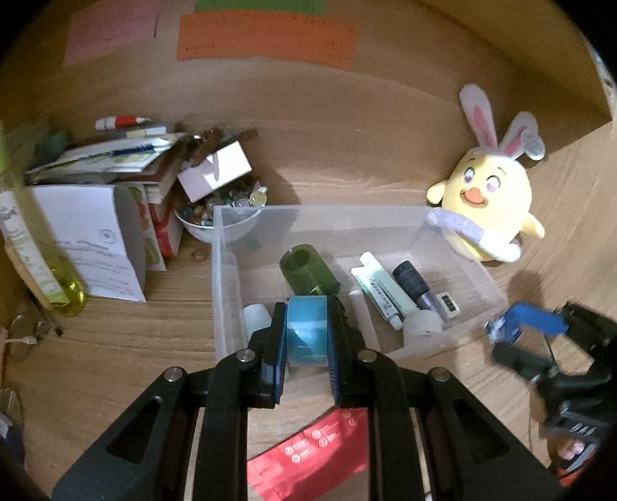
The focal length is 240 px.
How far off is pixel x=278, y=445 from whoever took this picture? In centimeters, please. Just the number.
13.0
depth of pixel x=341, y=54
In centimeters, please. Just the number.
21.3
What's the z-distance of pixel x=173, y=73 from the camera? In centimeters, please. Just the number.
18.5
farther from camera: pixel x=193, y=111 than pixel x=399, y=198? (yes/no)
no
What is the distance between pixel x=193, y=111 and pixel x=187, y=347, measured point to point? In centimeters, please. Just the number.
25.4
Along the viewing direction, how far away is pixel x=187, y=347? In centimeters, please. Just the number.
18.1
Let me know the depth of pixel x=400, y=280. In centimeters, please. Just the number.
24.7
